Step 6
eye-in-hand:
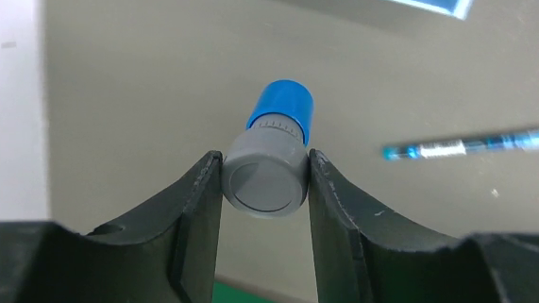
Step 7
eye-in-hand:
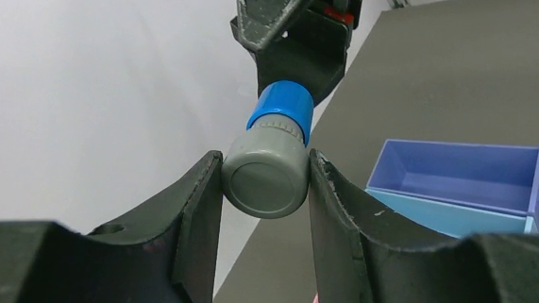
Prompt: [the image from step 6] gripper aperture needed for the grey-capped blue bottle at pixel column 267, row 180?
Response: 2.8 cm

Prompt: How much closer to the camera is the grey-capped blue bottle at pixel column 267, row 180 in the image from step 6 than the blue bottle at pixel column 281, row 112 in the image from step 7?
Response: 2.5 cm

